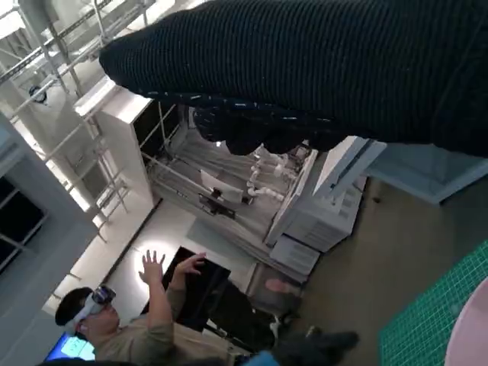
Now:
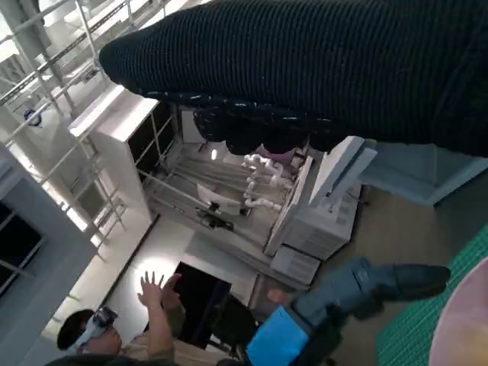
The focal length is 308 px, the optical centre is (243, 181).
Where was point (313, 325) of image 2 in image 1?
moved
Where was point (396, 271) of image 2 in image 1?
moved
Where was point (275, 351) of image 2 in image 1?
moved
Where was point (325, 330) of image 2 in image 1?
moved
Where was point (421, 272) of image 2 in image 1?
moved
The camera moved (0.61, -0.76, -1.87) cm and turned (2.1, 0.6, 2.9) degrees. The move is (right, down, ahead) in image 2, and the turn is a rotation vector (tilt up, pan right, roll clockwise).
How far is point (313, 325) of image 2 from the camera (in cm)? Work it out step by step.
Same point in image 1: it moved, so can't triangulate
Estimated depth ≈ 21.8 cm
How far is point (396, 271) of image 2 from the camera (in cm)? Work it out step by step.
Same point in image 1: it moved, so can't triangulate
Estimated depth ≈ 20.5 cm
